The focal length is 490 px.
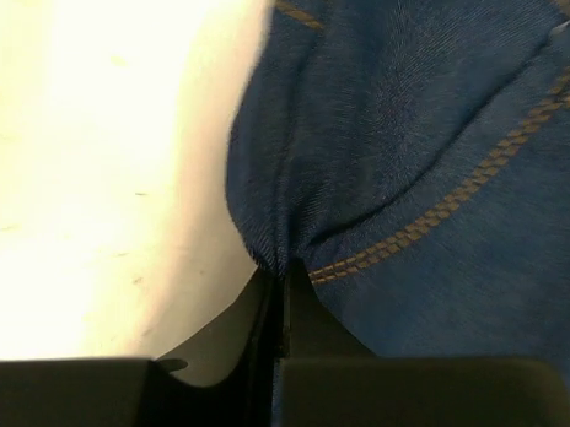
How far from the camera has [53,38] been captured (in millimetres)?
146

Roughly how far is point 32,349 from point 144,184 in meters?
0.091

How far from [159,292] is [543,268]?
143mm

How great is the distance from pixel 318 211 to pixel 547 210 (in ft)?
0.260

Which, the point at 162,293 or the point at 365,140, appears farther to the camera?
the point at 162,293

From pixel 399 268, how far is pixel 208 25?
101 mm

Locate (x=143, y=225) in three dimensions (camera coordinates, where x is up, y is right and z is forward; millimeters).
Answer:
(-4, -51, 175)

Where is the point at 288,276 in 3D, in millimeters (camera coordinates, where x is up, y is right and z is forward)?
(-16, 1, 125)

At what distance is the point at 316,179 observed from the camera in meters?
0.154

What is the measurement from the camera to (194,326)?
0.196 meters

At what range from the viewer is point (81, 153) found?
0.163 metres

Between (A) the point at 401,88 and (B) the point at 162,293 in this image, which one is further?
(B) the point at 162,293

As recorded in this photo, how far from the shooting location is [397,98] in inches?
5.98

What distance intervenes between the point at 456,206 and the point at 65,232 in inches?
5.42

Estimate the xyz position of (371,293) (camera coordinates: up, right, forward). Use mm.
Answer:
(-28, 30, 168)

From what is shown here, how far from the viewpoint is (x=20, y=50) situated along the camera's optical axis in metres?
0.148

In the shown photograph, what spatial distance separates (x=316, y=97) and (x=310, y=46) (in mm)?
15

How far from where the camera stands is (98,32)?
0.146m

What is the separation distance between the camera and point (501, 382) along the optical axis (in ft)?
0.105

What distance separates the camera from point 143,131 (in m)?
0.160
